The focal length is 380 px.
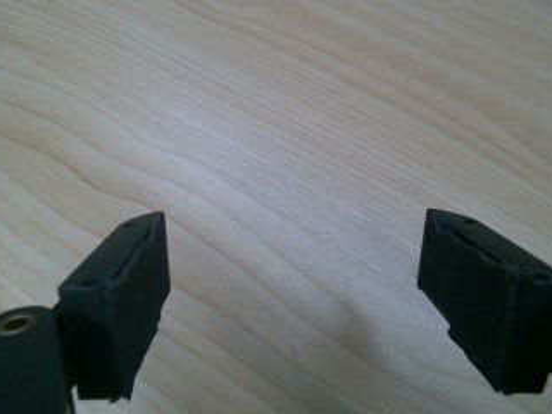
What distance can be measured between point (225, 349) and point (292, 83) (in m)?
0.118

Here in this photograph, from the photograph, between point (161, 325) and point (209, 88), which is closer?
point (161, 325)

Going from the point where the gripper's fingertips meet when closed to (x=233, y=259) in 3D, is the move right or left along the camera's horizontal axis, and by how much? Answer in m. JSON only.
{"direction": "left", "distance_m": 0.020}

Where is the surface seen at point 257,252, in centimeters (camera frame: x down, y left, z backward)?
(1.6, 0.7, -13.5)

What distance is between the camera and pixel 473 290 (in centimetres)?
7.7

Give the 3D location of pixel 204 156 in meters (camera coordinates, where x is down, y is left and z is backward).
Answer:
(-0.021, 0.029, -0.152)

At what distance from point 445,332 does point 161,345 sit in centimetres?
9.4

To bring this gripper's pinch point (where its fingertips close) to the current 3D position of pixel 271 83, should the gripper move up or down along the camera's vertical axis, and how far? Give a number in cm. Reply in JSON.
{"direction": "up", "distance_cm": 6.3}

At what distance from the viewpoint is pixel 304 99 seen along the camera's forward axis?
0.169 metres

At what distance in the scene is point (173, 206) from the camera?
141 mm

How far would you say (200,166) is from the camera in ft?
0.492

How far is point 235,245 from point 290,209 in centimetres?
2.5

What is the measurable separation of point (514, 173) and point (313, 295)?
100 mm

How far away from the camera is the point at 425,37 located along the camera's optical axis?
192mm

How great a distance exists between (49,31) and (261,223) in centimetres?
14.7

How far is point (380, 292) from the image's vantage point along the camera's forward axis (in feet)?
0.430

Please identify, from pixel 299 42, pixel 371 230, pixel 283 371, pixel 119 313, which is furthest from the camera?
pixel 299 42

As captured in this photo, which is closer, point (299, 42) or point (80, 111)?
point (80, 111)

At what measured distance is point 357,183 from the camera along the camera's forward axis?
0.150 metres

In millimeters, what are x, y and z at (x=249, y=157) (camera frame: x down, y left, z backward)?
(-20, 11, -153)

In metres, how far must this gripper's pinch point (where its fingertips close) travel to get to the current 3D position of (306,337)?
0.038

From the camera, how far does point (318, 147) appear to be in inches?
6.20

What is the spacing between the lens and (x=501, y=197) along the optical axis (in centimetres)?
15.1

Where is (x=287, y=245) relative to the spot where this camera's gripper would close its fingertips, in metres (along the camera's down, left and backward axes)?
(0.008, 0.001, -0.024)

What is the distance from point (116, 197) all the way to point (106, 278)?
84 mm

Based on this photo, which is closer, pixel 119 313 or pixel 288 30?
pixel 119 313

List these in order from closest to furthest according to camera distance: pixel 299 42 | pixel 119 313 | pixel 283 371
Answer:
pixel 119 313, pixel 283 371, pixel 299 42
